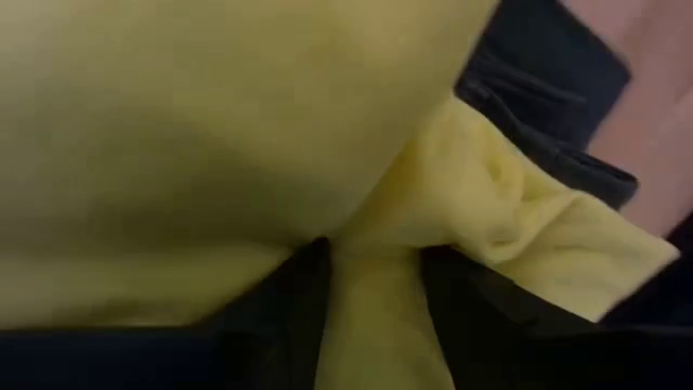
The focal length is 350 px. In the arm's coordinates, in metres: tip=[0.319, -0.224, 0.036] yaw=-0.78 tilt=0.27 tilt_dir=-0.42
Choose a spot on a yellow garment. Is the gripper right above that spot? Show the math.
Yellow garment: pixel (374, 298)
Going straight down, the gripper lands at: (381, 260)
Offset right in the image ~ -0.005 m
Offset up in the image ~ -0.009 m
Image right, in the arm's axes = (cos(yaw), sin(yaw)) = (cos(-0.78), sin(-0.78)) = (0.711, -0.703)
Image up, in the arm's axes = (-sin(yaw), cos(yaw)) = (0.703, 0.711)
Move = offset right * image right + offset up * image up = -0.005 * (0.711, -0.703) + (-0.009) * (0.703, 0.711) = (-0.010, -0.003) m
Goal = tip + move = (0.319, -0.224) + (-0.010, -0.003) = (0.309, -0.227) m
Distance to move = sqrt((-0.010)**2 + (-0.003)**2) = 0.010 m
Lined up (within 0.02 m)? 0.010 < 0.02, so yes
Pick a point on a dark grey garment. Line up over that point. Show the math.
Dark grey garment: pixel (563, 163)
Going straight down, the gripper lands at: (381, 260)
Offset right in the image ~ 0.081 m
Offset up in the image ~ 0.025 m
Image right, in the arm's axes = (cos(yaw), sin(yaw)) = (cos(-0.78), sin(-0.78)) = (0.711, -0.703)
Image up, in the arm's axes = (-sin(yaw), cos(yaw)) = (0.703, 0.711)
Move = offset right * image right + offset up * image up = 0.081 * (0.711, -0.703) + 0.025 * (0.703, 0.711) = (0.075, -0.039) m
Goal = tip + move = (0.319, -0.224) + (0.075, -0.039) = (0.394, -0.263) m
Distance to move = sqrt(0.075**2 + (-0.039)**2) = 0.085 m
Lined up to begin with (within 0.02 m)? 0.085 >= 0.02, so no
